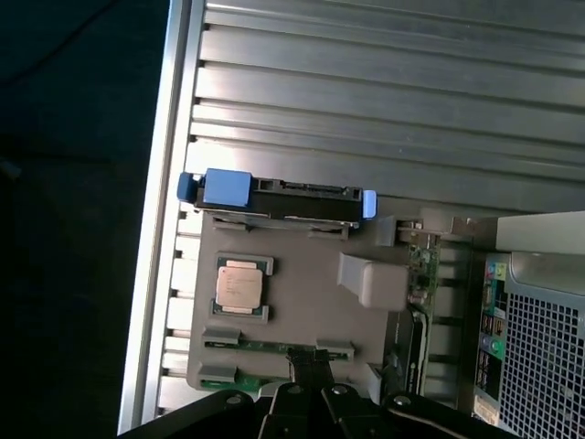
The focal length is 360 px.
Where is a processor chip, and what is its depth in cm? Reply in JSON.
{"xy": [239, 290], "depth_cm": 34.5}
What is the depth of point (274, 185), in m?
0.216
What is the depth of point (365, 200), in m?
0.209
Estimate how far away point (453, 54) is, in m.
0.386
